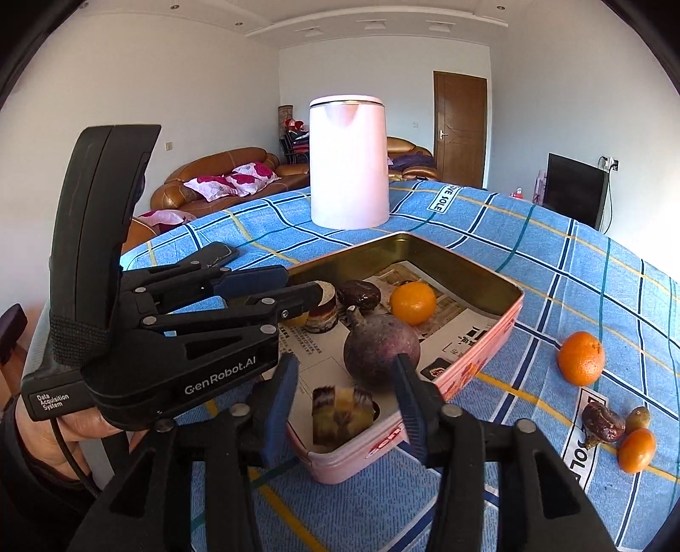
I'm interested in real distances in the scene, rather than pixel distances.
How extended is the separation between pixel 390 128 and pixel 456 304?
4.214 m

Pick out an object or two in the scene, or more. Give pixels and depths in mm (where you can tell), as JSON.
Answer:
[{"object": "pink kettle", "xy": [349, 161], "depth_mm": 353}, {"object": "dark wrinkled fruit", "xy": [602, 421]}, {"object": "round layered cake", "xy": [324, 309]}, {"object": "dark purple round fruit", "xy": [381, 346], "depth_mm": 143}, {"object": "small brown fruit", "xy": [638, 418]}, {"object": "pink metal tin", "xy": [476, 365]}]

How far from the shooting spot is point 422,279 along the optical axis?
26.7 centimetres

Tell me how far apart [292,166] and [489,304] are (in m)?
3.618

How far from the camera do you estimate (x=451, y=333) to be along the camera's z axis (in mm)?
203

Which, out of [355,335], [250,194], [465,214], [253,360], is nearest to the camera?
[253,360]

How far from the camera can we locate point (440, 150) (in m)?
3.539

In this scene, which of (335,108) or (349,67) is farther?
(349,67)

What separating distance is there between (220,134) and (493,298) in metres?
3.549

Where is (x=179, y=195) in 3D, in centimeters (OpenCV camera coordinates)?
(-146.5, -86.8, 188.8)

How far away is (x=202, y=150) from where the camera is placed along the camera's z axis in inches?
95.46

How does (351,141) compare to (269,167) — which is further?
(269,167)

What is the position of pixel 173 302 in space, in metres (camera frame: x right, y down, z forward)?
(-0.104, 0.006, 0.136)

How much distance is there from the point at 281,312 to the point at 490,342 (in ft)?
0.425

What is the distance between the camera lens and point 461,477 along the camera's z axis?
0.149 ft

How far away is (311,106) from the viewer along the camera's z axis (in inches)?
12.99

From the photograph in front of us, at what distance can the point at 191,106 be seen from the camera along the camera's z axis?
2.032 m

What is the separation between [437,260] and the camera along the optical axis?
250 millimetres
